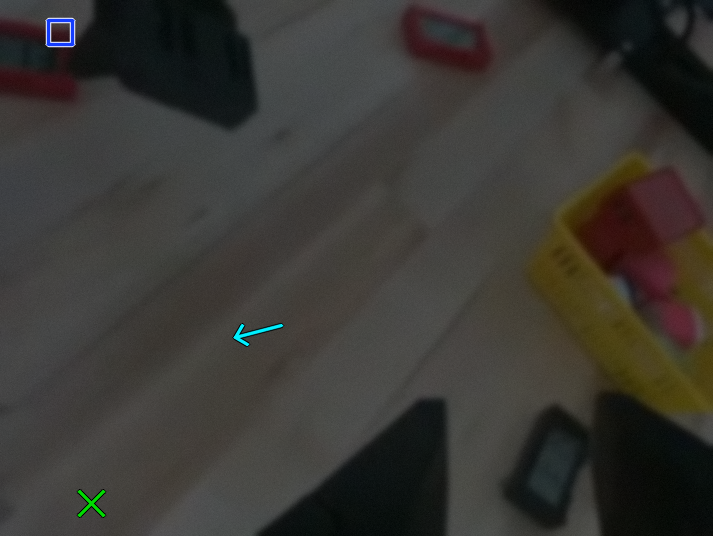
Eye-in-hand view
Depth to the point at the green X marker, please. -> 0.330 m
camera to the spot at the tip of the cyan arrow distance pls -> 0.391 m
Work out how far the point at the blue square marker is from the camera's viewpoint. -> 0.418 m
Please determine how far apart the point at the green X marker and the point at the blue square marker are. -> 0.239 m
